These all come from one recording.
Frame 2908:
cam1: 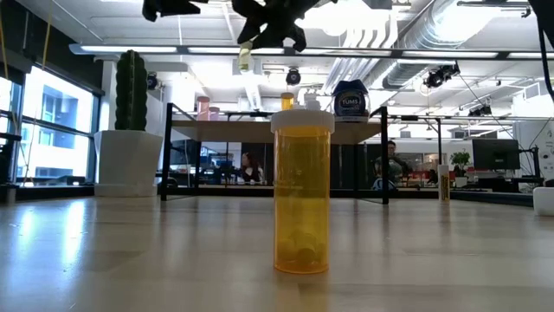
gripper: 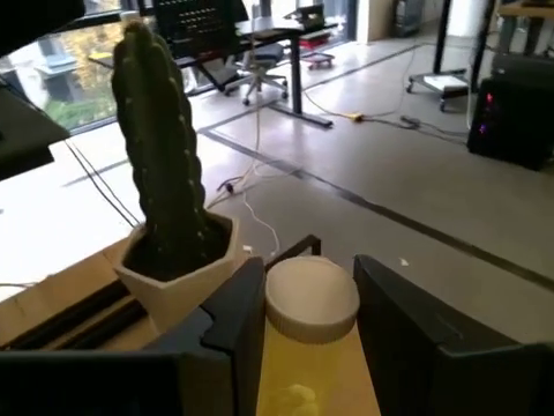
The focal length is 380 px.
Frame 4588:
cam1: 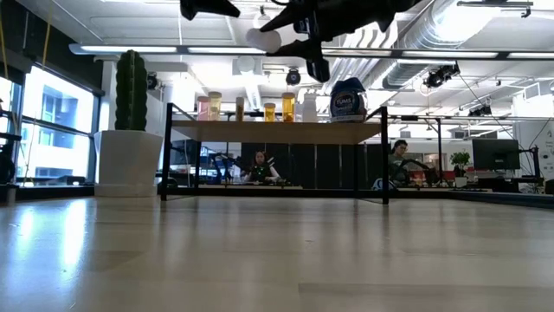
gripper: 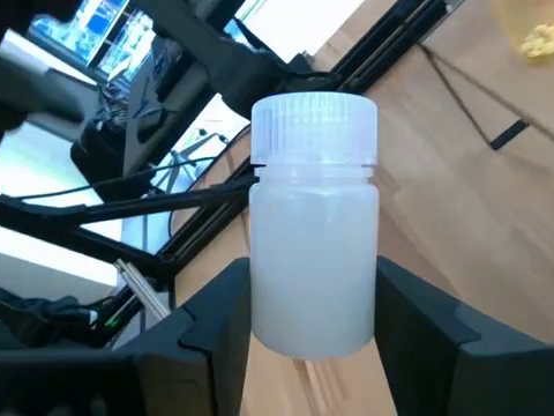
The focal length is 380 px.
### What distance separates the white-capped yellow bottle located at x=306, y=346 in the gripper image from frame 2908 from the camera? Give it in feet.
Approximately 0.3 feet.

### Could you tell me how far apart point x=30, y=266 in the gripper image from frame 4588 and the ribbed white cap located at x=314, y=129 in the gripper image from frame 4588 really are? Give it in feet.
Approximately 10.4 feet.

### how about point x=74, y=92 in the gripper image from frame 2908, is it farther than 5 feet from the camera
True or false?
True.

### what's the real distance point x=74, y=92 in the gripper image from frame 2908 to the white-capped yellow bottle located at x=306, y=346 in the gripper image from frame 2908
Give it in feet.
Approximately 12.0 feet.

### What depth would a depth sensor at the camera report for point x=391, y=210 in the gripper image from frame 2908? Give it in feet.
Approximately 6.9 feet.

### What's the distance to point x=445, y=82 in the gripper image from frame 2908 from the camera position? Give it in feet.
Approximately 10.8 feet.

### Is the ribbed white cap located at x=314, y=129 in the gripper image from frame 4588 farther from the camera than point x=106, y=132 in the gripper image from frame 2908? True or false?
False.

